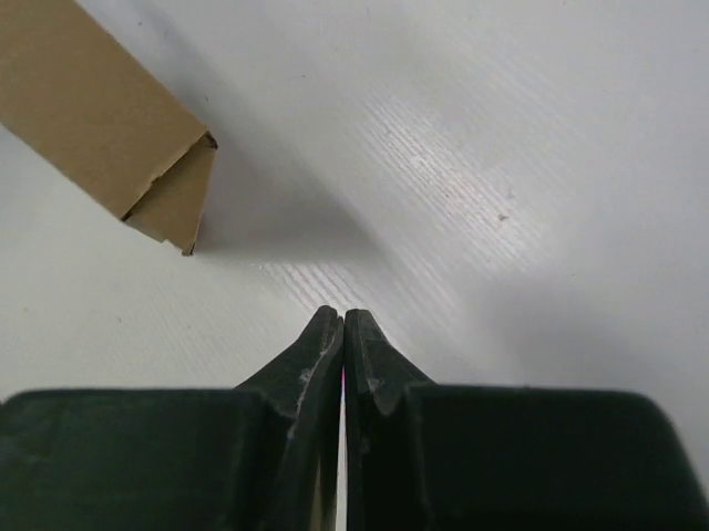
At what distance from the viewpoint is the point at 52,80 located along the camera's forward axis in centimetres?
9.9

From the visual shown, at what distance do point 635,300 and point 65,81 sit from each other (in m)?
0.233

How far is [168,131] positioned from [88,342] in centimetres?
28.3

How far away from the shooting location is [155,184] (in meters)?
0.106

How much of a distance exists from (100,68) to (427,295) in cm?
18.1

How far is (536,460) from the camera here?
0.030m

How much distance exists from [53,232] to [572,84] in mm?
375

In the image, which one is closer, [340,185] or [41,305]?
[340,185]

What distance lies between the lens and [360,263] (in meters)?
0.252

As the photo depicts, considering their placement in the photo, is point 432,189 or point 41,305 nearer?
point 432,189

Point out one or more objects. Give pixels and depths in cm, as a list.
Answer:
- paper box (105, 115): 10.2 cm
- desk (497, 166): 22.8 cm

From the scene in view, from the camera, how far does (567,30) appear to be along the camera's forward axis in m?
0.219

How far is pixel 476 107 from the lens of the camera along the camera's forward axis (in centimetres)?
23.3

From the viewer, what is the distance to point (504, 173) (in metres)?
0.227

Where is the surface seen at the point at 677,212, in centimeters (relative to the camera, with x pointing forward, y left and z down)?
(19.9, -15.1, -2.3)

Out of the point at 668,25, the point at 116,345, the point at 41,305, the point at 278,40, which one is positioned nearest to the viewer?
the point at 668,25

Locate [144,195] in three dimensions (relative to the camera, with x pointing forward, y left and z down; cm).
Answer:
(10.5, 5.0, -1.6)

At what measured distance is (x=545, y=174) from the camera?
0.220 m
